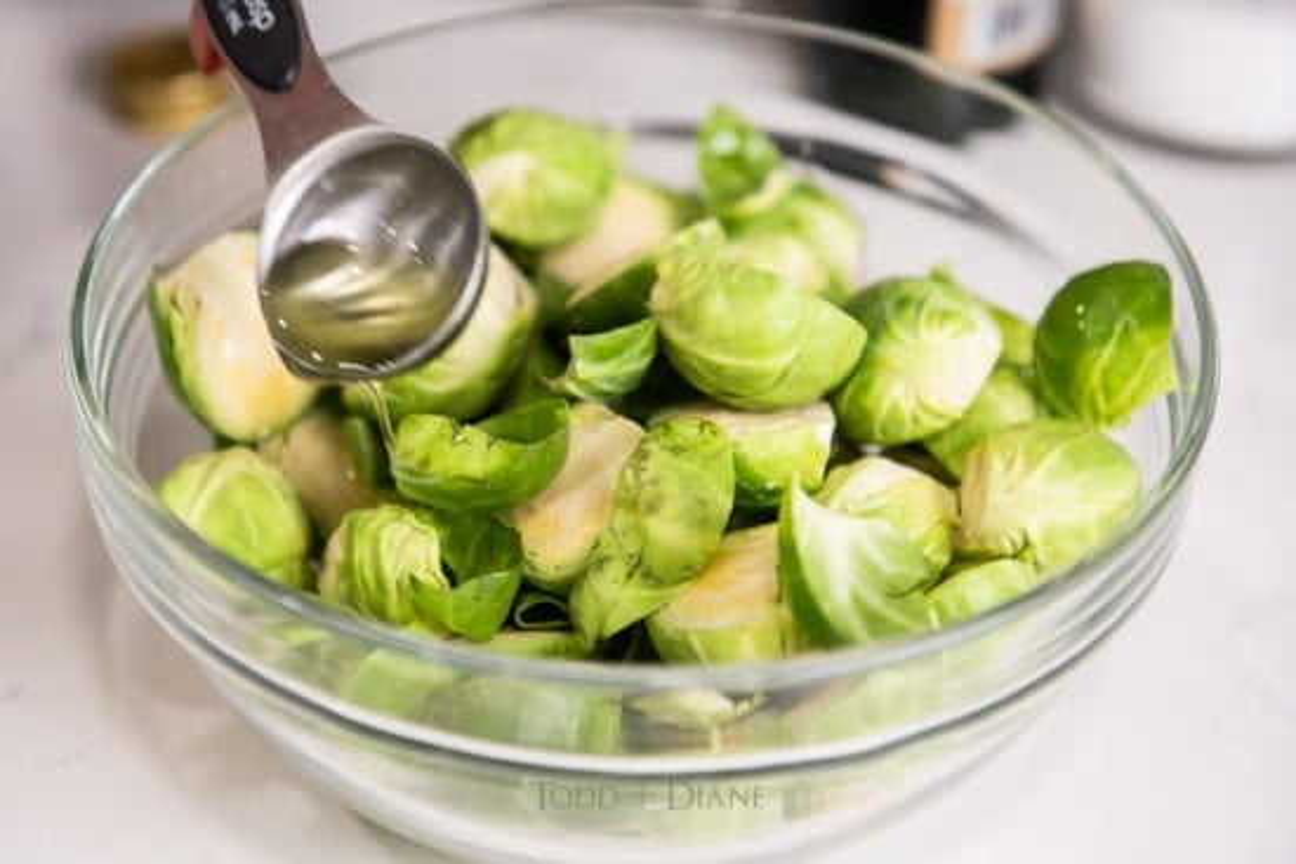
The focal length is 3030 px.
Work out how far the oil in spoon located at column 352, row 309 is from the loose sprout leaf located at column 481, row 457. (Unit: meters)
0.05 m

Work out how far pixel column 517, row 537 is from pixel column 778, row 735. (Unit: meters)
0.08 m

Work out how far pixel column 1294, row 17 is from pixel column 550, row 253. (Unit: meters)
0.22 m

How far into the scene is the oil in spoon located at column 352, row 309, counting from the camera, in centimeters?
60 cm

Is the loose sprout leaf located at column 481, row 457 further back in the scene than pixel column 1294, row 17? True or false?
false

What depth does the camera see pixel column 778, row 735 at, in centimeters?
52 cm

